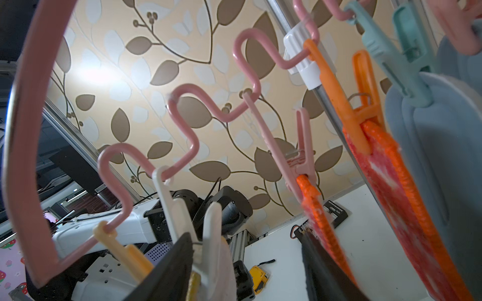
For the fingers to line up with the white clip near (208, 234), the hand should shift 1 inch left.
The distance from the camera to the white clip near (208, 234) comes out to 4 inches.
